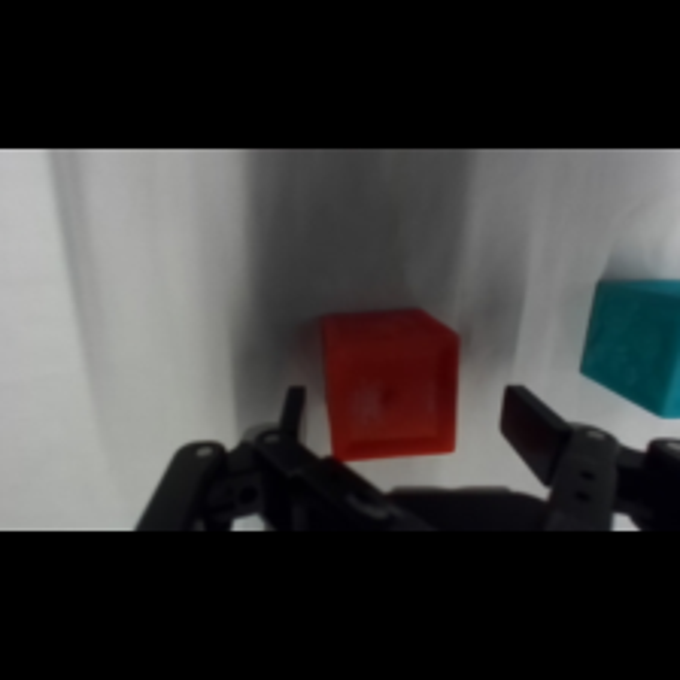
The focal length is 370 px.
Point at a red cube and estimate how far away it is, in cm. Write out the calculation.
Position in the image: (390, 384)
Endpoints: (324, 388), (458, 378)
Size in the image = √((458 - 324)² + (388 - 378)²) = 134 px
True size ≈ 5.7 cm
Depth = focal length × true size / size in the image = 370 × 5.7 / 134 = 15.7 cm
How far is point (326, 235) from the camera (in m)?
0.184
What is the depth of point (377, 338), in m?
0.158
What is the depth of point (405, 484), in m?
0.230
